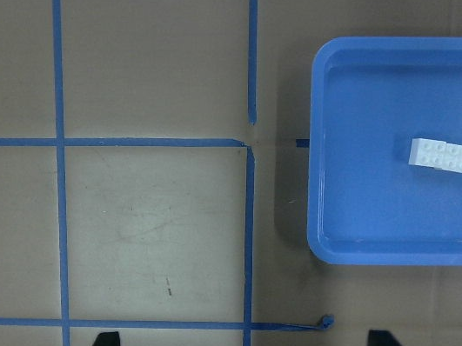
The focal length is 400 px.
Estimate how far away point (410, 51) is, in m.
0.462
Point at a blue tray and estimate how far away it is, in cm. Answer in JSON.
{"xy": [387, 91], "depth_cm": 49.3}
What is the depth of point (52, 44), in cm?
50.0
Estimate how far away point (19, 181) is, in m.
0.519
